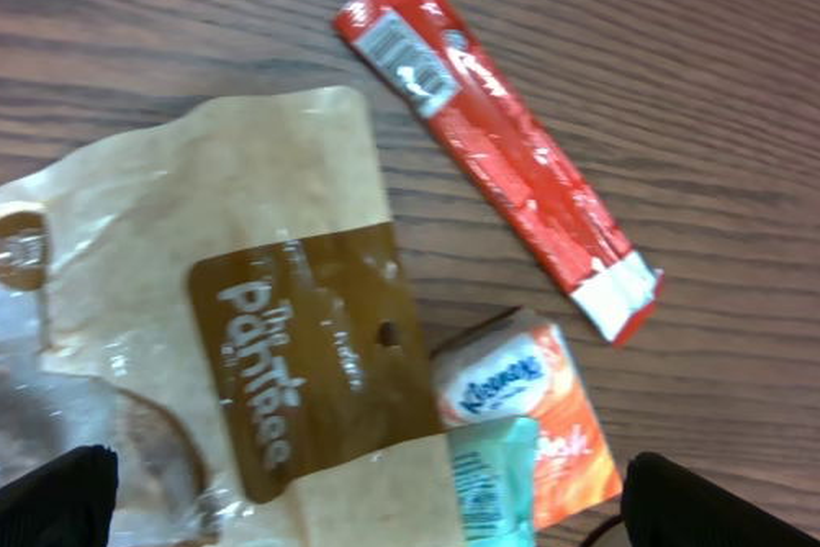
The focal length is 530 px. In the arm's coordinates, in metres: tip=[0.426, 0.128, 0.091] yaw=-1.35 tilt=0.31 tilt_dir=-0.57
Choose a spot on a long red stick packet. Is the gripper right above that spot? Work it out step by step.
Long red stick packet: pixel (400, 25)
Going straight down, the gripper lands at: (324, 355)
Gap right in the image ≈ 0.028 m
Gap up in the image ≈ 0.098 m
Image right, in the arm's axes = (cos(yaw), sin(yaw)) = (cos(-1.35), sin(-1.35)) = (0.219, -0.976)
Image up, in the arm's axes = (-sin(yaw), cos(yaw)) = (0.976, 0.219)
Move = gap right * image right + gap up * image up = 0.028 * (0.219, -0.976) + 0.098 * (0.976, 0.219) = (0.102, -0.006) m
Target = tip + move = (0.426, 0.128) + (0.102, -0.006) = (0.528, 0.122) m
Length of the move = sqrt(0.102^2 + (-0.006)^2) = 0.102 m
Lined up (within 0.02 m)? 0.102 >= 0.02, so no
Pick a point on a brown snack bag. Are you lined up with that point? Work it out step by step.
Brown snack bag: pixel (229, 303)
Going straight down, the gripper lands at: (324, 355)
Gap right in the image ≈ -0.027 m
Gap up in the image ≈ 0.017 m
Image right, in the arm's axes = (cos(yaw), sin(yaw)) = (cos(-1.35), sin(-1.35)) = (0.219, -0.976)
Image up, in the arm's axes = (-sin(yaw), cos(yaw)) = (0.976, 0.219)
Move = gap right * image right + gap up * image up = -0.027 * (0.219, -0.976) + 0.017 * (0.976, 0.219) = (0.011, 0.030) m
Target = tip + move = (0.426, 0.128) + (0.011, 0.030) = (0.437, 0.158) m
Length of the move = sqrt(0.011^2 + 0.030^2) = 0.032 m
Lined up (within 0.02 m)? 0.032 >= 0.02, so no
